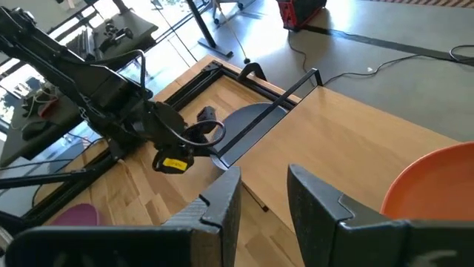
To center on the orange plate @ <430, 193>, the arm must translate right.
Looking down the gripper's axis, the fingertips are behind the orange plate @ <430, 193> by 3.1 inches.
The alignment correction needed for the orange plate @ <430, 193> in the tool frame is 6.1 inches to the right and 2.6 inches down.
